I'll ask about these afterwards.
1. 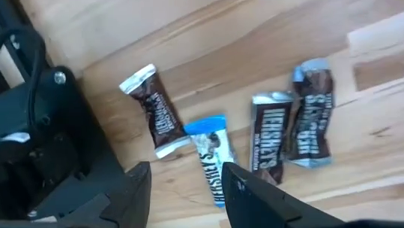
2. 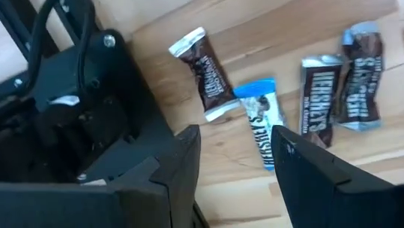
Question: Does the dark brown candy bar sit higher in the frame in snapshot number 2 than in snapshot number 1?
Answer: yes

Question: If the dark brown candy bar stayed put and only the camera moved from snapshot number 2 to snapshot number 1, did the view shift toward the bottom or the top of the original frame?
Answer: the top

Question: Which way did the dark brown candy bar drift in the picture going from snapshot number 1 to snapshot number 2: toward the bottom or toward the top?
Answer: toward the top

